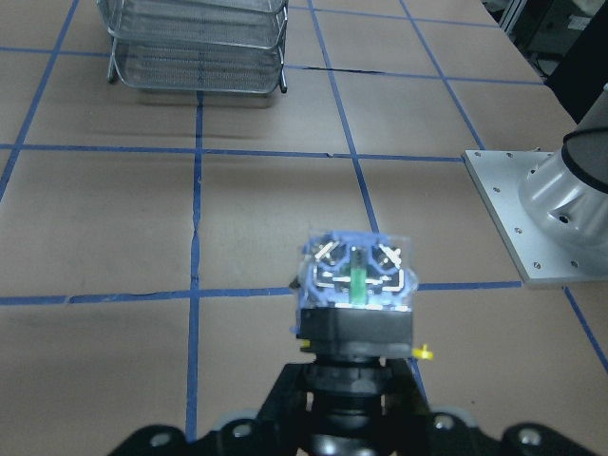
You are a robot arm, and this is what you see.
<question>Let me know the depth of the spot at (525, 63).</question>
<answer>100.3 centimeters</answer>
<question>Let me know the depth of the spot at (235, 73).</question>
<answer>76.3 centimeters</answer>
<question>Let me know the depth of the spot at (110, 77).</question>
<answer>71.3 centimeters</answer>
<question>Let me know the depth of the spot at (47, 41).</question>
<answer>75.6 centimeters</answer>
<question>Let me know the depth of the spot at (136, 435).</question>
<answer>10.5 centimeters</answer>
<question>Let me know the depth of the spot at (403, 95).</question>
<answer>83.5 centimeters</answer>
